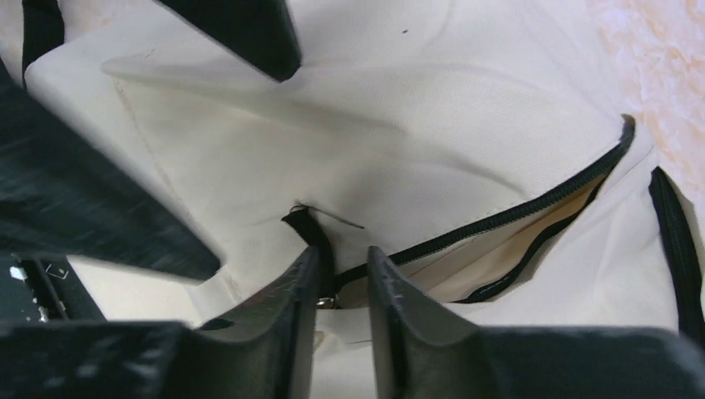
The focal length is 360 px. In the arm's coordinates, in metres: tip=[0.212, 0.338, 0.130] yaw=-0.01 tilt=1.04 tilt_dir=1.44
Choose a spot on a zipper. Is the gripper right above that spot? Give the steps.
Zipper: pixel (525, 209)
Going straight down, the gripper lands at: (342, 251)
Gap right in the image ≈ 0.062 m
Gap up in the image ≈ 0.015 m
Image right, in the arm's axes = (cos(yaw), sin(yaw)) = (cos(-0.01), sin(-0.01)) = (1.000, -0.010)
Image up, in the arm's axes = (-sin(yaw), cos(yaw)) = (0.010, 1.000)
Move = gap right · image right + gap up · image up = 0.062 · (1.000, -0.010) + 0.015 · (0.010, 1.000) = (0.062, 0.014) m
New position = tip + move = (0.212, 0.338) + (0.062, 0.014) = (0.274, 0.352) m
Length of the move = √(0.062² + 0.014²) = 0.064 m
Lined up (within 0.02 m)? 0.064 ≥ 0.02, so no
